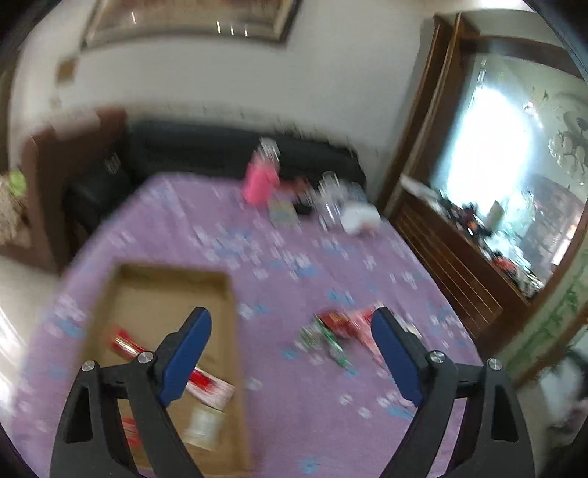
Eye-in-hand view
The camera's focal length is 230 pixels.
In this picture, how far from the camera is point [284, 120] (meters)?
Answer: 1.550 meters
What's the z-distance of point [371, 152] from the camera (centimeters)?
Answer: 180.0 centimeters
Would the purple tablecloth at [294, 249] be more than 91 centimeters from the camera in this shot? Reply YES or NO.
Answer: NO
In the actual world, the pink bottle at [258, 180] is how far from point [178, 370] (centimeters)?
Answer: 60.0 centimeters
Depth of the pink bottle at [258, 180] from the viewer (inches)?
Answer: 24.4 inches
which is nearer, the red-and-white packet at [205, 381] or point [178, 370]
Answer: point [178, 370]
